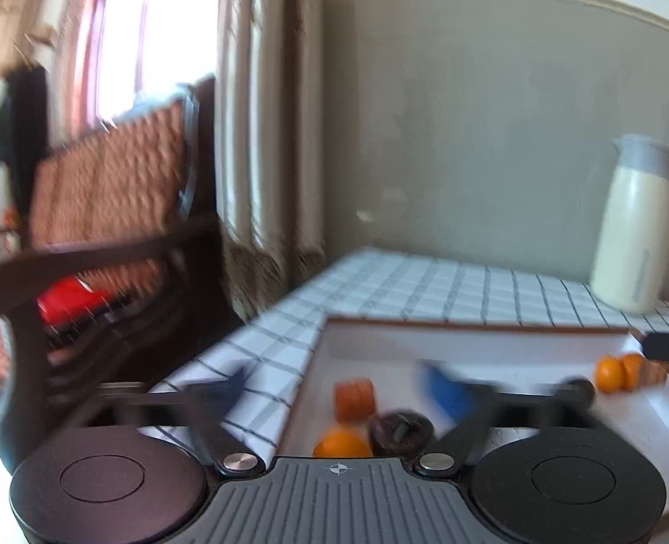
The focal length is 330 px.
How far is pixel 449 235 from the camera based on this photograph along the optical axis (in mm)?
608

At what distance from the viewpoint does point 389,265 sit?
1.869 feet

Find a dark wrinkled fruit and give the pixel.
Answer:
(400, 428)

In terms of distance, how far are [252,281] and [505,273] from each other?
18.74 inches

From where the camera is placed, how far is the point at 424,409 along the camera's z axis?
0.778 feet

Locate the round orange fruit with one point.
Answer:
[342,443]

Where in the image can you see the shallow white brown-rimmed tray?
(472,330)

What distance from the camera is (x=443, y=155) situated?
0.571 metres

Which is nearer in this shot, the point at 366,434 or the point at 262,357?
the point at 366,434

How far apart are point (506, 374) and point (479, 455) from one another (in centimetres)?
24.9

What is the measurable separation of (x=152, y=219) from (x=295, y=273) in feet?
1.161

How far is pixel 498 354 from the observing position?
27.9 centimetres

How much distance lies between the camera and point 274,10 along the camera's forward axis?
1.569 ft

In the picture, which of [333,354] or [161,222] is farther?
[161,222]

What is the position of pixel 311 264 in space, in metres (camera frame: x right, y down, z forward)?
(-0.047, -0.016, 0.671)

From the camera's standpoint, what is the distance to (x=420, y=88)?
549mm

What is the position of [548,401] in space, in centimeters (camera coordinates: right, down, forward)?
(6.1, 3.6, 7.6)

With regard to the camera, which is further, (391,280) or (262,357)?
(391,280)

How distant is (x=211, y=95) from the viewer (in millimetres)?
616

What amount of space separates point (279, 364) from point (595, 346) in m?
0.321
